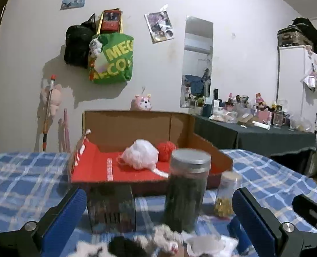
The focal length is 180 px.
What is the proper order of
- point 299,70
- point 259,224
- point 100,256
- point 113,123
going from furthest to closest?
point 299,70, point 113,123, point 100,256, point 259,224

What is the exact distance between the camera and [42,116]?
122.5 cm

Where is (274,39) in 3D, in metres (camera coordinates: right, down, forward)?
(1.453, -1.146, 1.683)

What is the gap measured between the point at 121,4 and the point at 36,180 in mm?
1457

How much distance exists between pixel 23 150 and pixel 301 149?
248.6cm

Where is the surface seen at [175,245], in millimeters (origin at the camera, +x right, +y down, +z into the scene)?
(20, 142, 181)

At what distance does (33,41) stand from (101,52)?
668 millimetres

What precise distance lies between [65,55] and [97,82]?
1.077 ft

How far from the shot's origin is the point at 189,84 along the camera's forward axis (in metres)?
1.517

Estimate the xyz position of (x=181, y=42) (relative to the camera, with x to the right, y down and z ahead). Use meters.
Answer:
(0.194, -0.750, 1.414)

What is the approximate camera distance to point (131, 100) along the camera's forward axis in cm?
141.1

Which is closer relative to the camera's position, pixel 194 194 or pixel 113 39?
pixel 194 194

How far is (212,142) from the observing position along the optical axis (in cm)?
118.4

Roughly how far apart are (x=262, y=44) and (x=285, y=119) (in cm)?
96.7

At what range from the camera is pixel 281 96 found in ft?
5.794

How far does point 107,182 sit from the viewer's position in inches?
11.93

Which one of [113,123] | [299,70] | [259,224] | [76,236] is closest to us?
[259,224]

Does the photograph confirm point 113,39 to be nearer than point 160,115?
No

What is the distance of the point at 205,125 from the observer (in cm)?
128.3

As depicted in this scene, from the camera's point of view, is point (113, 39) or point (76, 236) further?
point (113, 39)

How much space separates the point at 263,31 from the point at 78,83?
2.078m

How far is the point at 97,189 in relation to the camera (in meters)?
0.238

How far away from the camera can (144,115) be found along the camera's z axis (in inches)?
22.23
